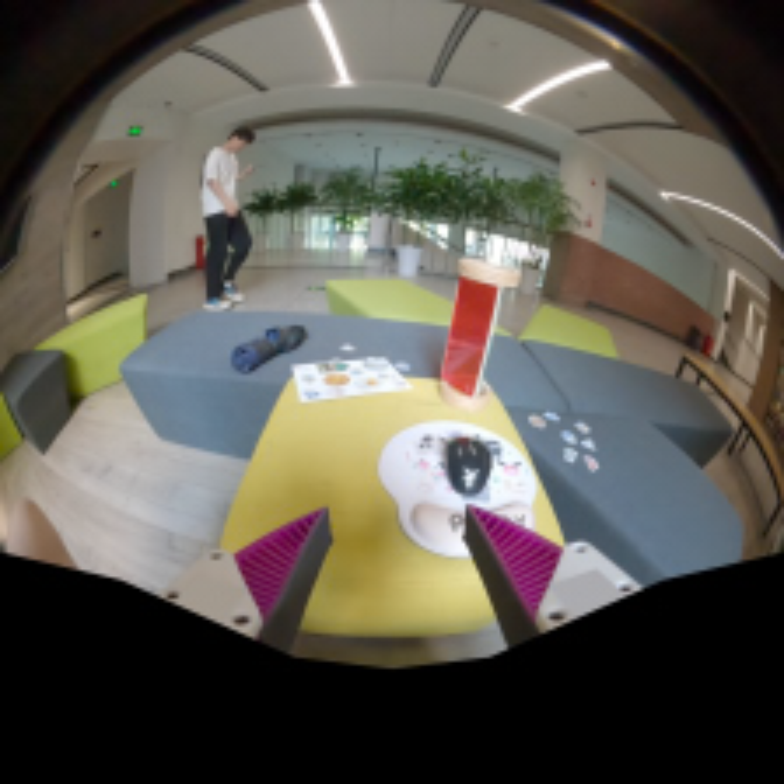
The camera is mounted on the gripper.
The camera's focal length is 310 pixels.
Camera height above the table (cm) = 30.6
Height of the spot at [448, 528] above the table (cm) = 2.2
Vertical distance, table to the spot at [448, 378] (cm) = 3.4
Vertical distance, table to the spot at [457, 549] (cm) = 1.6
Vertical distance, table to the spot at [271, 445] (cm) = 0.0
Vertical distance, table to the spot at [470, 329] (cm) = 13.9
